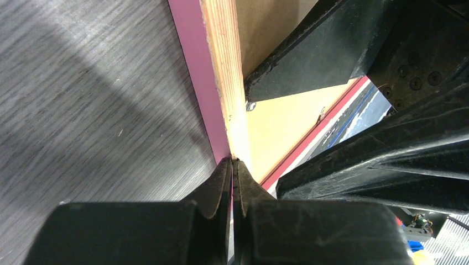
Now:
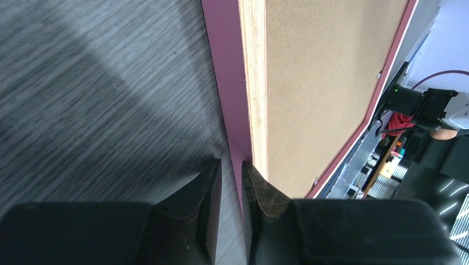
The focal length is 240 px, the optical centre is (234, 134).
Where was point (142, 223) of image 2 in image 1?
on the gripper
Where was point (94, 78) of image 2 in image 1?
moved
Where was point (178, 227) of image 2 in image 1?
on the gripper
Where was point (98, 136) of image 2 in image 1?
moved
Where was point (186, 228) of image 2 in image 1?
on the gripper
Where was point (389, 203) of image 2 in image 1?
on the gripper
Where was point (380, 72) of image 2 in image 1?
out of view
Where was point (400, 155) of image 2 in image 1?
hidden
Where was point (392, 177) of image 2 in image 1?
hidden
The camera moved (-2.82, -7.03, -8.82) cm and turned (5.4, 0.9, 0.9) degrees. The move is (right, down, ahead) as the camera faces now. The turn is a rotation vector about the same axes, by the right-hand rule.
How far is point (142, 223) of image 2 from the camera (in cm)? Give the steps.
Match in image 1: it moves with the camera, so can't triangulate
Depth ≈ 3.2 cm
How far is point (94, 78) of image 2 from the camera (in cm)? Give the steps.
Match in image 1: it moved, so can't triangulate
Depth ≈ 7.7 cm
